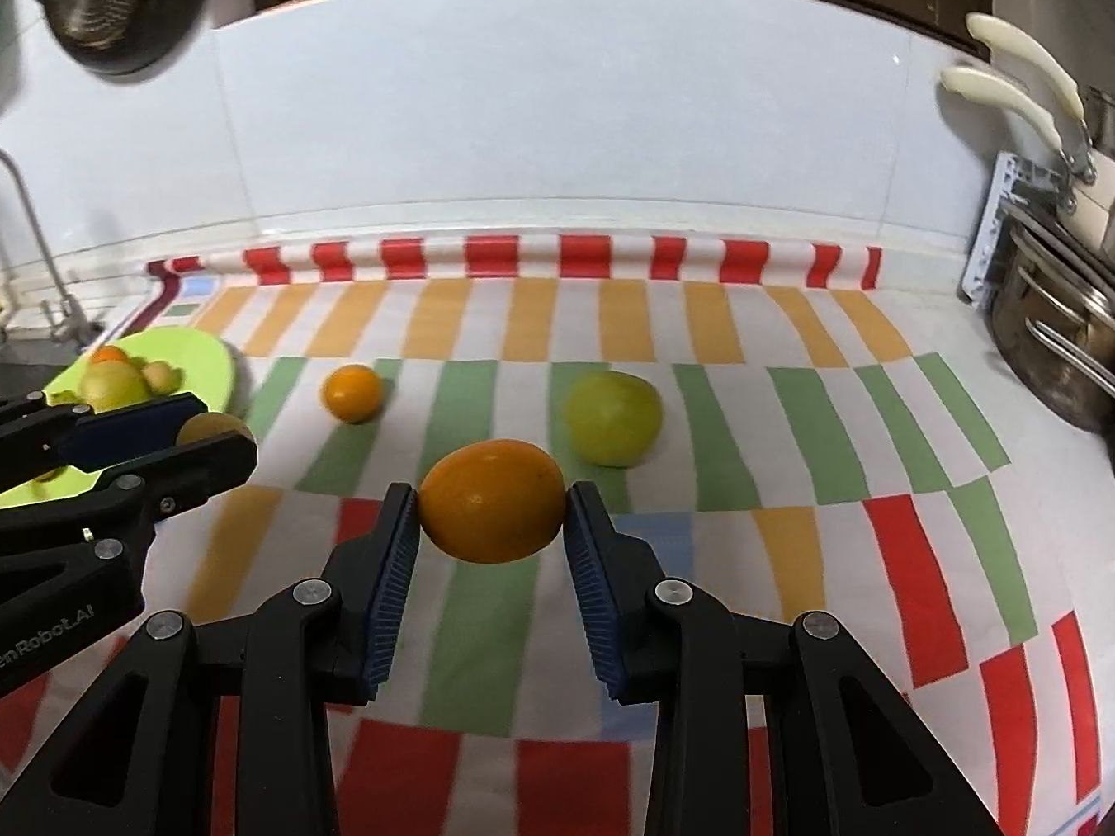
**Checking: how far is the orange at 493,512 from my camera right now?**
10.8 centimeters or so.

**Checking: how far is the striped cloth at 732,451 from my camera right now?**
25.6 centimeters or so.

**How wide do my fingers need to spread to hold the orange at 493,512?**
About 3.4 centimeters.

